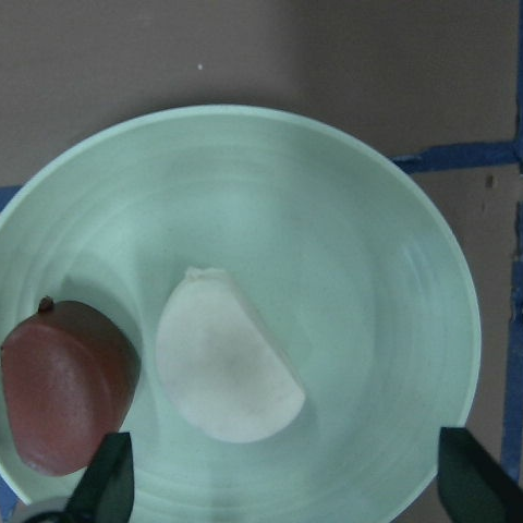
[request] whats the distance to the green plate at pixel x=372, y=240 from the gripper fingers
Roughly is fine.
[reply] The green plate sits 9 cm from the gripper's fingertips.
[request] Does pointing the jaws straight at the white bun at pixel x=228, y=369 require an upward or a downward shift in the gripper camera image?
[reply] Seen from the hand camera, aiming at the white bun at pixel x=228, y=369 calls for a shift up.
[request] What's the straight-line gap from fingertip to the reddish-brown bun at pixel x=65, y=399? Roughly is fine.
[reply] From the fingertips, the distance to the reddish-brown bun at pixel x=65, y=399 comes to 8 cm.
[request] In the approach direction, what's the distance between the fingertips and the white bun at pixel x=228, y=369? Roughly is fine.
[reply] The remaining forward travel before the fingers are even with the white bun at pixel x=228, y=369 is 3 cm.
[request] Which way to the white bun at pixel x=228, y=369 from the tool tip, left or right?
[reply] From the hand's current position, the white bun at pixel x=228, y=369 is to the left.
